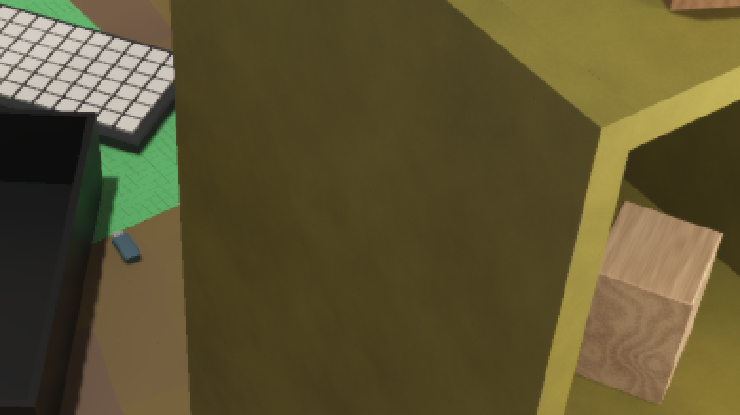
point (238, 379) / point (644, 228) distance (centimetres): 24.8
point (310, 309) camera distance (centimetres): 67.3
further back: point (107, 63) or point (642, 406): point (107, 63)
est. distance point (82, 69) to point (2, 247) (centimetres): 21.5
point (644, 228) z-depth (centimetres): 67.7
